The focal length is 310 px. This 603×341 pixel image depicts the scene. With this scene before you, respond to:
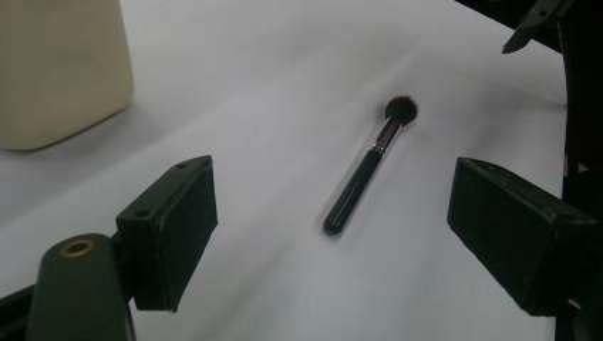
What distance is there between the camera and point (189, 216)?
7.9cm

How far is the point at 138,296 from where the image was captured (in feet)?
0.219

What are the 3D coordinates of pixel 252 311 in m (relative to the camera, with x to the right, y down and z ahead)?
(-0.024, 0.068, 0.149)

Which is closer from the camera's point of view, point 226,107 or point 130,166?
point 130,166

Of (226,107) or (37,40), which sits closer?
(37,40)

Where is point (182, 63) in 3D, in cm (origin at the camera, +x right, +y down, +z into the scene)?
(-9.6, -8.7, 24.7)

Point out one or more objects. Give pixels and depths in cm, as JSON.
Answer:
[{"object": "brush", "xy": [366, 169], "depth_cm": 21.2}, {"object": "cup", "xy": [61, 67], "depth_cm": 14.7}]

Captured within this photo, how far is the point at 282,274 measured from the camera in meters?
0.163

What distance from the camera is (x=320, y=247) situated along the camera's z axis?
0.178m

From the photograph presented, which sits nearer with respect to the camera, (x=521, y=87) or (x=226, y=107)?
(x=226, y=107)

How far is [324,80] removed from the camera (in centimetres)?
28.1

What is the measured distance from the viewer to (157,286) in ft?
0.217

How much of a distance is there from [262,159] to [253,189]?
2.5 cm

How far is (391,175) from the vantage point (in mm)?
229

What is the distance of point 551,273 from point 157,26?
31.0 centimetres

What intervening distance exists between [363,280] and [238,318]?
0.232 feet

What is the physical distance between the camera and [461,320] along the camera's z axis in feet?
0.568

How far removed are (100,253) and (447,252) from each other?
0.645 feet
